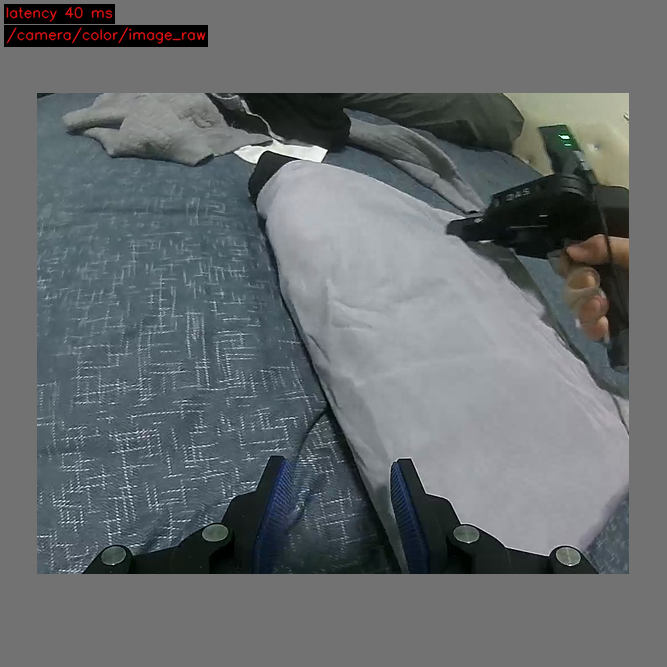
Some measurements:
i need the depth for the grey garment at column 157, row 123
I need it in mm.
Approx. 286 mm
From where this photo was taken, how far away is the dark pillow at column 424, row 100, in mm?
Approx. 717 mm
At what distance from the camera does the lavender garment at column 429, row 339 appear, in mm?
Approx. 180 mm
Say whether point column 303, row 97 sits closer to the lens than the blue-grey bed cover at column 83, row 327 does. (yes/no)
No
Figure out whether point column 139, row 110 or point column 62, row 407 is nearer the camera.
Point column 62, row 407
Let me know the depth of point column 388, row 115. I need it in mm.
Approx. 739 mm
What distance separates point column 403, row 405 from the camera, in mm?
Approx. 156 mm
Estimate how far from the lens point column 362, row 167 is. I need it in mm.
Approx. 453 mm
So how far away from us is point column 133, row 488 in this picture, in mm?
Approx. 121 mm
